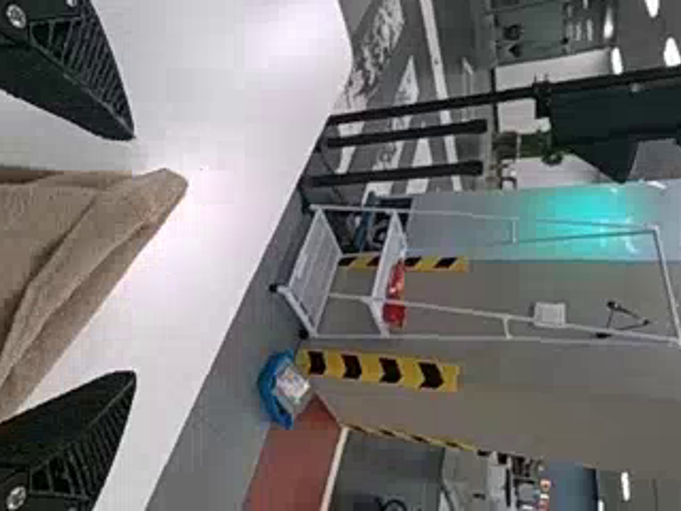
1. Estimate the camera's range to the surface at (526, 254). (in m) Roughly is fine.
The camera is 2.35 metres from the surface at (526, 254).
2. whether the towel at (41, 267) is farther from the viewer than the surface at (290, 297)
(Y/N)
N.
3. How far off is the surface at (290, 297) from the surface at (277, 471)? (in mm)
It comes to 847 millimetres.
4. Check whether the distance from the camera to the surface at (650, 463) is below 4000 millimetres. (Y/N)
Y.
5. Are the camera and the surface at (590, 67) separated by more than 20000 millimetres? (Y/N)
N.
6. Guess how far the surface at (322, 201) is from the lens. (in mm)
Maybe 2578 millimetres.
